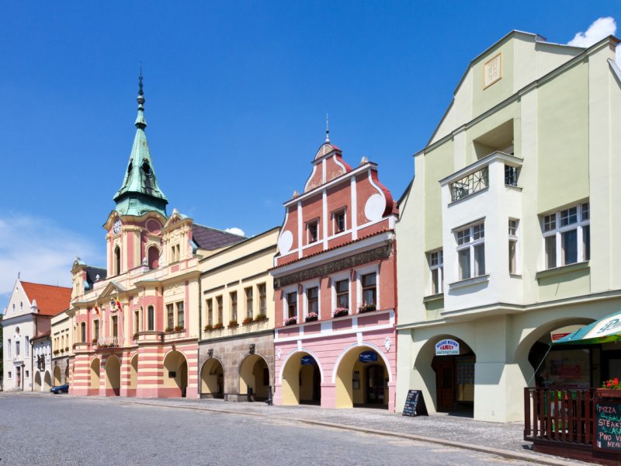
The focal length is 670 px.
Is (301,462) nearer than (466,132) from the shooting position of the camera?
Yes

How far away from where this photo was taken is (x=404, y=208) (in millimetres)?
23920

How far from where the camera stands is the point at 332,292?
27643 millimetres

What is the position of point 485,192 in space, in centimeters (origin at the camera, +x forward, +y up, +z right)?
(1868, 114, 488)

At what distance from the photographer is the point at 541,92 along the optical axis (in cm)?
1843

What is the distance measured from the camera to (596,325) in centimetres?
1134

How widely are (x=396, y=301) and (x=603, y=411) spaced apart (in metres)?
13.3

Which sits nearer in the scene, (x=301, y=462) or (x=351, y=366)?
(x=301, y=462)

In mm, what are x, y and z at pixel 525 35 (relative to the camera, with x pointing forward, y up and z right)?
(19173, 5660, 6149)

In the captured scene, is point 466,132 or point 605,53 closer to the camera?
point 605,53

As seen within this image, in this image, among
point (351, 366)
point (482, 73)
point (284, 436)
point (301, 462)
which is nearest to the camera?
point (301, 462)

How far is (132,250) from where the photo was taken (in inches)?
1991

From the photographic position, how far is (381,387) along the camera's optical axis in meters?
30.7

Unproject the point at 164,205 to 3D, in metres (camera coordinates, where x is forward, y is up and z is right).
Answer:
(54.25, 2.21, -11.67)

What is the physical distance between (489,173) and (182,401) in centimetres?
2336

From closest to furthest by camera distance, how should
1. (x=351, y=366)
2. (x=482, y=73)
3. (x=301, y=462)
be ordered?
(x=301, y=462), (x=482, y=73), (x=351, y=366)

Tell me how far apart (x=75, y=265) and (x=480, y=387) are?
159ft

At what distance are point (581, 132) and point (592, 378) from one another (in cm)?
702

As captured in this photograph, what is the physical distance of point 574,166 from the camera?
55.9 ft

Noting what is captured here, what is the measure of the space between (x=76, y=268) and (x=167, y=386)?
21.6 m

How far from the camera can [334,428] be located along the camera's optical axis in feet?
60.8

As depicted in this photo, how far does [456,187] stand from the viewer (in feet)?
67.6

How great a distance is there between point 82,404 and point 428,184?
24.1 m
